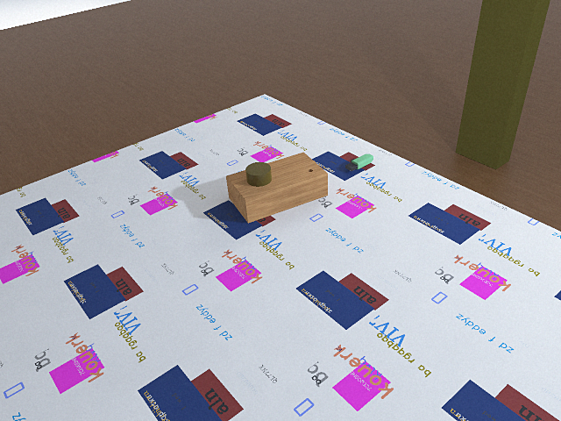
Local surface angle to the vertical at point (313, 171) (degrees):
89°
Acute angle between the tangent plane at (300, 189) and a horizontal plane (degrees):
90°
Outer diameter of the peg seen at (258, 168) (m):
0.031 m
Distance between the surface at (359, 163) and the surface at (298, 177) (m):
0.110 m
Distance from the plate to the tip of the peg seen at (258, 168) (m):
0.016 m
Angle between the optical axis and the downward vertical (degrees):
53°
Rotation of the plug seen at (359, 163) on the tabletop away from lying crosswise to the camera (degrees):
38°
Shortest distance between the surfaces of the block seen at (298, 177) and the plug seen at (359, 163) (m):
0.052 m
